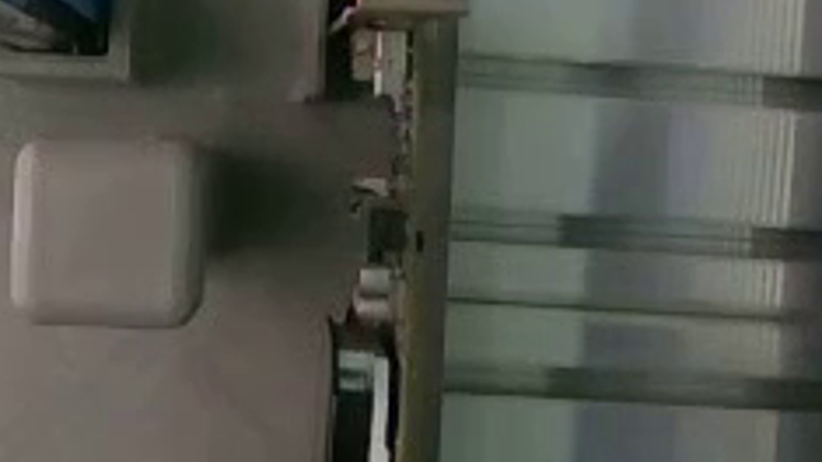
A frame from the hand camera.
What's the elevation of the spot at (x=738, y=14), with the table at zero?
Its height is 0.0 inches.
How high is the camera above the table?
It's 14.1 inches up.
